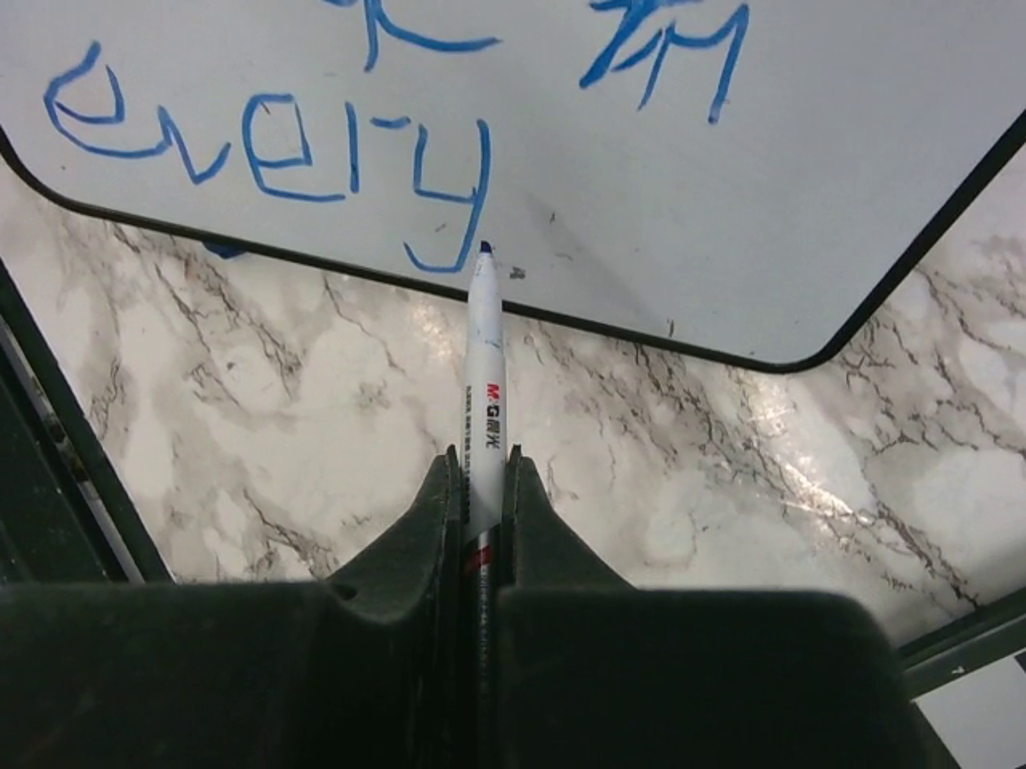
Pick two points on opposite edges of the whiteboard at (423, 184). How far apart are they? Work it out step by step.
True span ≈ 29.3 cm
Endpoints: (36, 184), (983, 184)
Span in the image = 983 - 36 = 947 px
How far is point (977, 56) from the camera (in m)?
0.139
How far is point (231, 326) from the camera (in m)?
0.286
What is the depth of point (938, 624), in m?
0.236
